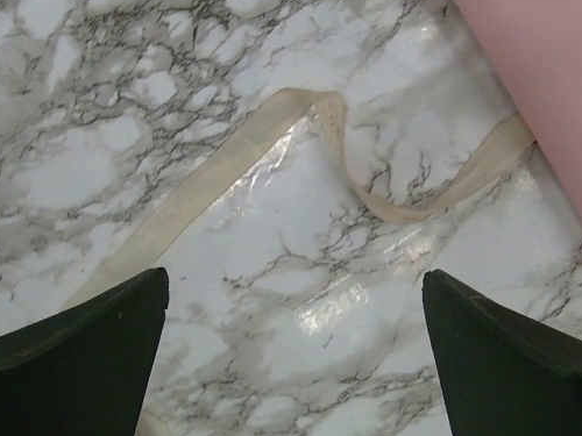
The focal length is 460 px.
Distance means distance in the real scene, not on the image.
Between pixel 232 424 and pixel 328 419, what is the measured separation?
0.079m

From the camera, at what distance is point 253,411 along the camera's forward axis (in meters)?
0.364

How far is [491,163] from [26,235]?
34.8 cm

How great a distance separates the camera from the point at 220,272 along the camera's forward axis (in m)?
0.344

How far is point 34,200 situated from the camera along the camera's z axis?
0.353 m

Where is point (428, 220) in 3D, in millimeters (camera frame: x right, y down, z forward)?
(97, 2, 315)

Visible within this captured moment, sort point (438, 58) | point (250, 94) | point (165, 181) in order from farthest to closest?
1. point (165, 181)
2. point (250, 94)
3. point (438, 58)

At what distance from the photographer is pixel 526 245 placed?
0.309m

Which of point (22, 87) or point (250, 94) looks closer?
point (250, 94)

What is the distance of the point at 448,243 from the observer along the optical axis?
0.316 meters

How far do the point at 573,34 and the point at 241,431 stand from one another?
35.5cm

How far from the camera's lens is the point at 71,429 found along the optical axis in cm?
9.3

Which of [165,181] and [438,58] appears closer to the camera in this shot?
[438,58]

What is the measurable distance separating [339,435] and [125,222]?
9.25 inches

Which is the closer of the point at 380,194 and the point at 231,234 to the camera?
the point at 380,194

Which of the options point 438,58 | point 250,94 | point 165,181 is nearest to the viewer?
point 438,58

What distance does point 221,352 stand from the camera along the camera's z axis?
35.7 cm

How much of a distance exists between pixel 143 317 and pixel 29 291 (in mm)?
291

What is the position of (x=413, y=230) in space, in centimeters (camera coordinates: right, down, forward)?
(8.7, 0.9, 31.7)

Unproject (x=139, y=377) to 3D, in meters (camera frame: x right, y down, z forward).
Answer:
(-0.042, 0.044, 0.128)

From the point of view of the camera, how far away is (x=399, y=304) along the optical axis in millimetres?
330

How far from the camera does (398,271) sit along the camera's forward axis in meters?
0.325

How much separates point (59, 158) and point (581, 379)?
358 mm
